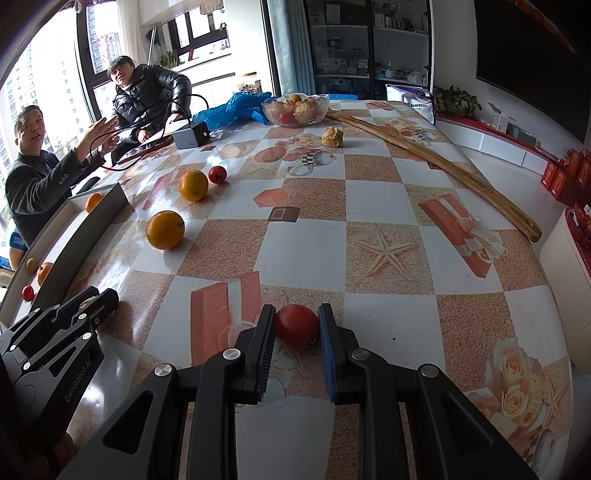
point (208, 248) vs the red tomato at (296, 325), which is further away point (208, 248)
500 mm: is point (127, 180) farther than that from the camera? Nope.
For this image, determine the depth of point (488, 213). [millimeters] 170
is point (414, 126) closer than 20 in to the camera Yep.
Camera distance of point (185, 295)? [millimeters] 148
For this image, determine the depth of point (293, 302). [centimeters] 13.8
